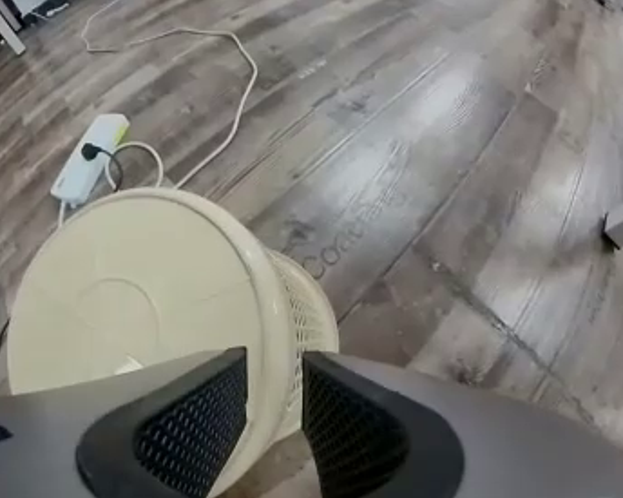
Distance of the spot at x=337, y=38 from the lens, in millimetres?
about 582 mm

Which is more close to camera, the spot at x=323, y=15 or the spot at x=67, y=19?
the spot at x=323, y=15

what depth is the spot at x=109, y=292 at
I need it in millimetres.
about 123 mm

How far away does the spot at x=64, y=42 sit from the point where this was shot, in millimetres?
about 678 mm

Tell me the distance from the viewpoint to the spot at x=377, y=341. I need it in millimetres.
about 364 mm

